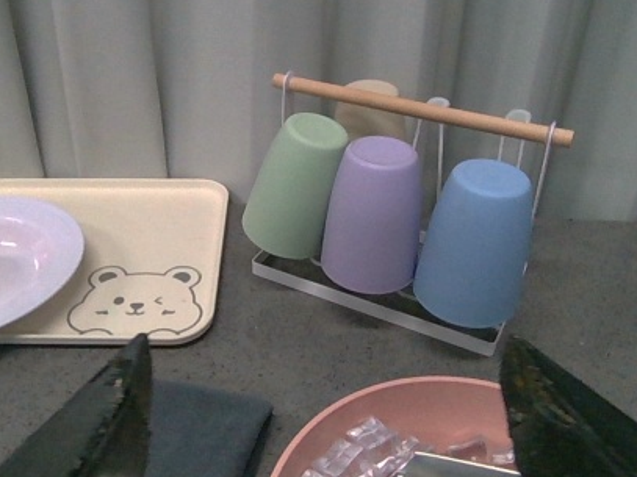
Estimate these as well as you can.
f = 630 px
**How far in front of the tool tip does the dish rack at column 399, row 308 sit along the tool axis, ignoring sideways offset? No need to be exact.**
about 34 centimetres

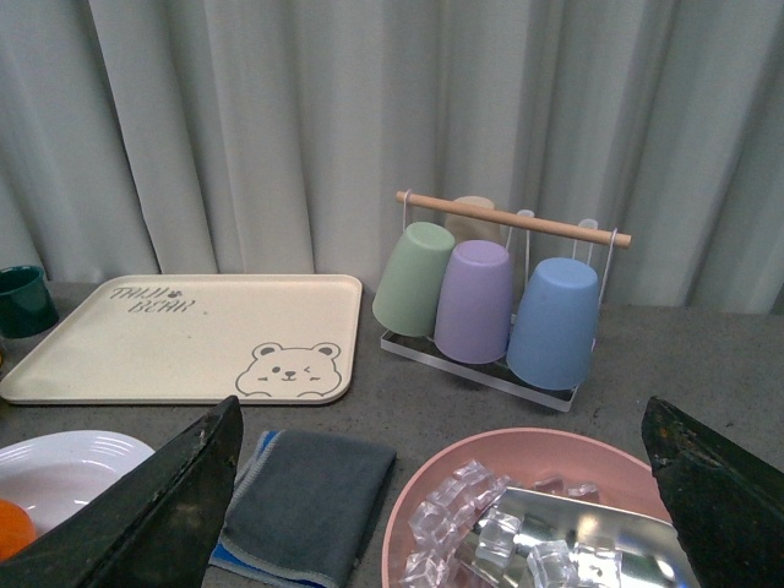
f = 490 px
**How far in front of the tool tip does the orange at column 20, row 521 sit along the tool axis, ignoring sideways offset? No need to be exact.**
about 15 centimetres

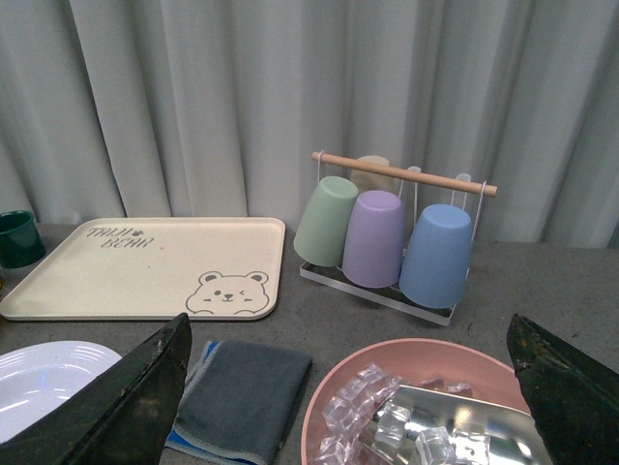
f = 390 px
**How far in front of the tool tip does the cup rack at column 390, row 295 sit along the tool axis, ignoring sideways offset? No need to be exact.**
about 34 centimetres

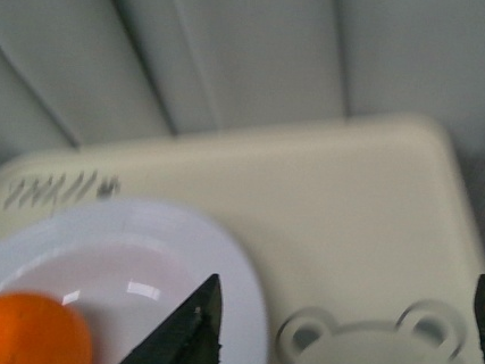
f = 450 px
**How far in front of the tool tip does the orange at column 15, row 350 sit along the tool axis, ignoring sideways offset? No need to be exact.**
about 8 centimetres

